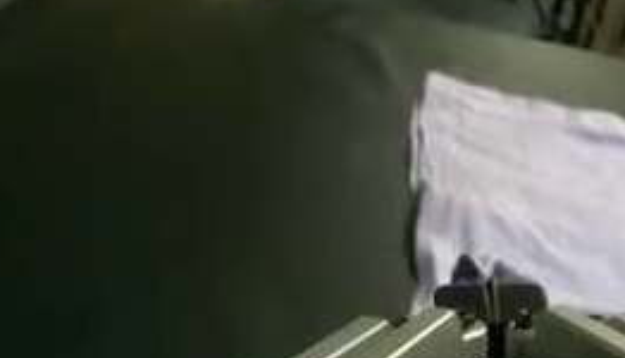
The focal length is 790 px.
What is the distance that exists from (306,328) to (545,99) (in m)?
0.298

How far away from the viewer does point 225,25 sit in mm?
578

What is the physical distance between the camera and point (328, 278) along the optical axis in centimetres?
35.9

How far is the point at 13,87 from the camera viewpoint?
0.462 meters

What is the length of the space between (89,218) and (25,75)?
0.142 m

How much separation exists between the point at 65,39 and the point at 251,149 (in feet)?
0.532

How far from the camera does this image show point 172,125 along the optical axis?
0.453m

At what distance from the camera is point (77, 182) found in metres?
0.398

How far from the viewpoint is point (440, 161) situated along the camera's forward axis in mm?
453

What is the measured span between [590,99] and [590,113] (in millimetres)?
35

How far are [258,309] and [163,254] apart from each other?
0.171 ft

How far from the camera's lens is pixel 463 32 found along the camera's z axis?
2.076 feet

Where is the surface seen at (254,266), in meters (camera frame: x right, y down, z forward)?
(-0.024, 0.038, 0.361)

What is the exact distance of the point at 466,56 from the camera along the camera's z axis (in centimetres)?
59.1

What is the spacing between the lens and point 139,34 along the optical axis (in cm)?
54.1

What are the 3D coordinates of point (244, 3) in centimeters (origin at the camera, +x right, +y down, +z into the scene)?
(-5.1, -13.5, 61.4)

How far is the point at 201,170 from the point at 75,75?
4.72 inches

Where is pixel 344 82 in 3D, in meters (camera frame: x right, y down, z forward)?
(0.023, -0.065, 0.526)
